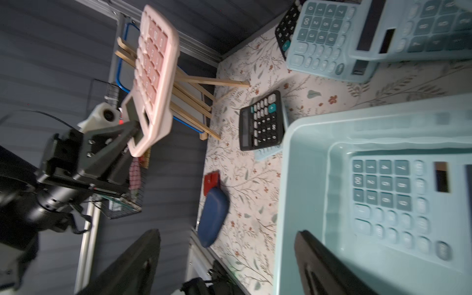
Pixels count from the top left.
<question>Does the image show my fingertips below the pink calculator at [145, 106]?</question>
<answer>Yes</answer>
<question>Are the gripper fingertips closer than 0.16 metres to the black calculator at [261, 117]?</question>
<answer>No</answer>
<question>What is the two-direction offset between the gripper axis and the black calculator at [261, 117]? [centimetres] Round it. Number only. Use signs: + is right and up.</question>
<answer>8, -4</answer>
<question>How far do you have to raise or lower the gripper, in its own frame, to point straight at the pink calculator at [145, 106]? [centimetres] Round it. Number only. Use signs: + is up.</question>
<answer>4</answer>
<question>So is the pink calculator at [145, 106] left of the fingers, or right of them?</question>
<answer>left</answer>
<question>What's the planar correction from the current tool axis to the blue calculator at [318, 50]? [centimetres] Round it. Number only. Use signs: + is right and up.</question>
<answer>16, 10</answer>
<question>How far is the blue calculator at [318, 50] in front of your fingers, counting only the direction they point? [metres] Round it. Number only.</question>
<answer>0.29</answer>
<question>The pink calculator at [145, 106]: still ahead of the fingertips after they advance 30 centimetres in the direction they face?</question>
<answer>No</answer>
